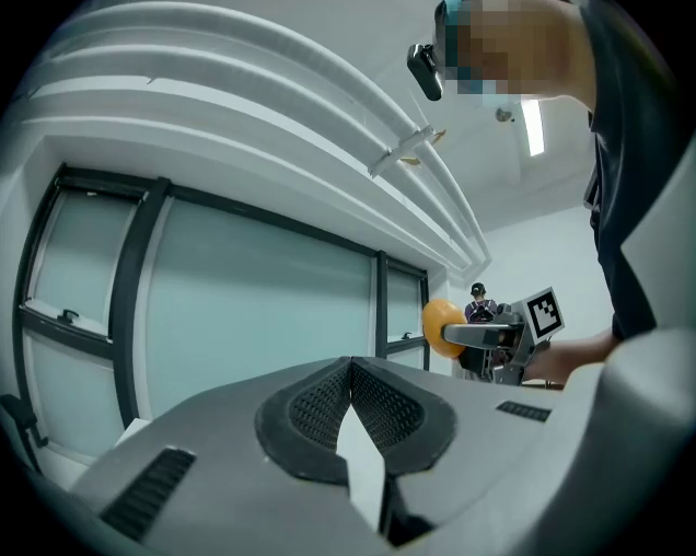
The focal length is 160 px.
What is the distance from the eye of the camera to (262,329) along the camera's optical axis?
93.6 centimetres

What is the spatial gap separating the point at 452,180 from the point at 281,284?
54.91 inches

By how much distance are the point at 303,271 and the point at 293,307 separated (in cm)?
26.2

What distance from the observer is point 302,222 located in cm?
116.6

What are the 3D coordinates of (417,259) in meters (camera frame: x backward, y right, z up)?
(-1.814, 0.803, 0.209)

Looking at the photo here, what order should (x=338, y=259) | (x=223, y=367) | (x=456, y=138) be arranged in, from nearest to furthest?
(x=223, y=367) → (x=338, y=259) → (x=456, y=138)

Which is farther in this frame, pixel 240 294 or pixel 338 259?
pixel 338 259

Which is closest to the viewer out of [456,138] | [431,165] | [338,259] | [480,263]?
[431,165]

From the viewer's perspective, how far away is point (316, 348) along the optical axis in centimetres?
114.5

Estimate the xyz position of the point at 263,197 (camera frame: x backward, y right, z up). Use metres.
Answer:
(-0.869, -0.509, 0.482)

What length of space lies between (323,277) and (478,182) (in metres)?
3.14

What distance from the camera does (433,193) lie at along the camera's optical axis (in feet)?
6.52

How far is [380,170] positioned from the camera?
866mm

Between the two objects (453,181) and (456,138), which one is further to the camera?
(456,138)

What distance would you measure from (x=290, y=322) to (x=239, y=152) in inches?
41.28

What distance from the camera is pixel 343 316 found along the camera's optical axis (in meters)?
1.33

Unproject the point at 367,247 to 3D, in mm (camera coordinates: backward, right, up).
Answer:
(-1561, 184, 290)

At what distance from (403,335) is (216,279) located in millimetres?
1831

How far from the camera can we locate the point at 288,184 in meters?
0.80

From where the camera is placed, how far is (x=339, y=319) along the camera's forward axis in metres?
1.31

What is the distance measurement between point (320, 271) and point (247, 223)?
2.034 ft

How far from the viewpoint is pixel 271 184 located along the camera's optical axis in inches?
30.20

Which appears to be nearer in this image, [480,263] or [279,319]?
[279,319]
